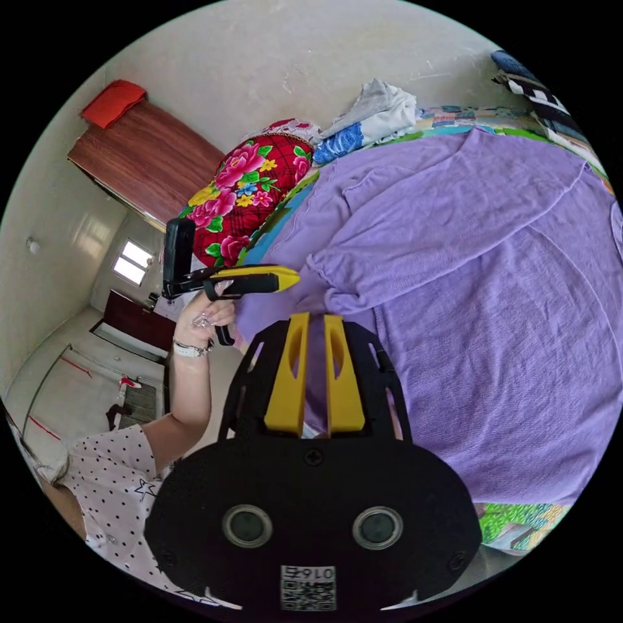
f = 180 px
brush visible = No
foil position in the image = Not in this picture
